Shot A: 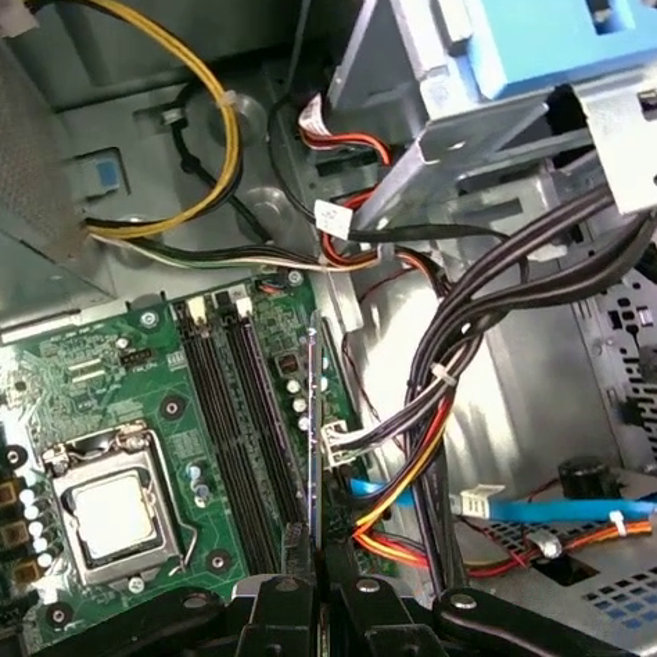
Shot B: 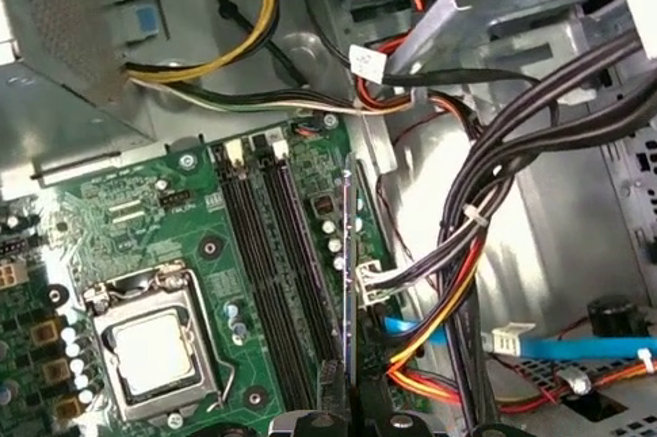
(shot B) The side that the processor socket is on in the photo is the left.
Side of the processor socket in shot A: left.
